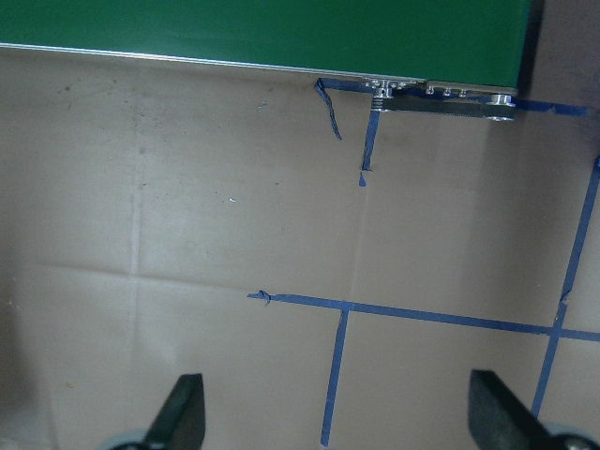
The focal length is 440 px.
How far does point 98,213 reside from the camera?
1.623 ft

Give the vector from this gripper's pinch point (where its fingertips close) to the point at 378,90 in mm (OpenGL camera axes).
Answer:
(59, 183, -245)

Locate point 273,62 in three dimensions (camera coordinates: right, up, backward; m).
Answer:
(-0.025, 0.143, -0.383)

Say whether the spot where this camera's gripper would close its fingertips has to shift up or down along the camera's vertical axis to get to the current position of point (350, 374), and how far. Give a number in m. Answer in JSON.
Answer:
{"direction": "down", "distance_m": 0.119}

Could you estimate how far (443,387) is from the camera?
20.17 inches

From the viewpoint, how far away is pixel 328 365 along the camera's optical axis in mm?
516

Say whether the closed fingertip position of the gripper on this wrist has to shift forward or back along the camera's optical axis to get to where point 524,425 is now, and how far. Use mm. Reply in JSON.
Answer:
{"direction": "back", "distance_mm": 49}

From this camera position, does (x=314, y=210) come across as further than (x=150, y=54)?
Yes

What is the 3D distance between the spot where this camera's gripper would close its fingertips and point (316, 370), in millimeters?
376

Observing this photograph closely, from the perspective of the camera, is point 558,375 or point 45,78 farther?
point 558,375

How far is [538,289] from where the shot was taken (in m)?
0.483

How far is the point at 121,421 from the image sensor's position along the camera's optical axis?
1.796 ft

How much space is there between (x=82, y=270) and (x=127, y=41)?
268 millimetres

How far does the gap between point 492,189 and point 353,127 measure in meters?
0.162

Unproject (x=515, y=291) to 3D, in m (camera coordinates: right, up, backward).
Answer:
(0.237, -0.074, -0.485)

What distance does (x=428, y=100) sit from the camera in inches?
15.48

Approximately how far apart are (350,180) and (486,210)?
14.9 centimetres

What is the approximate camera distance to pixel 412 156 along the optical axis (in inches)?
18.19

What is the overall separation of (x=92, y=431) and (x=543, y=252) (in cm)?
58.4

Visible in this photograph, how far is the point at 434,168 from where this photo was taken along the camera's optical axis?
0.463 m

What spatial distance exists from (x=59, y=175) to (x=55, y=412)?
0.995ft

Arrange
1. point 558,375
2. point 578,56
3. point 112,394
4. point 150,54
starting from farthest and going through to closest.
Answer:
point 112,394
point 558,375
point 578,56
point 150,54

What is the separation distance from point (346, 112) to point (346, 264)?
16.6cm

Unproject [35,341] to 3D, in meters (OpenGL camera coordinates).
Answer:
(-0.327, -0.143, -0.532)

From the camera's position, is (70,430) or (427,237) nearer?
(427,237)

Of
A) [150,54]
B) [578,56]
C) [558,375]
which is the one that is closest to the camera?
[150,54]

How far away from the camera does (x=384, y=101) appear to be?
0.407m
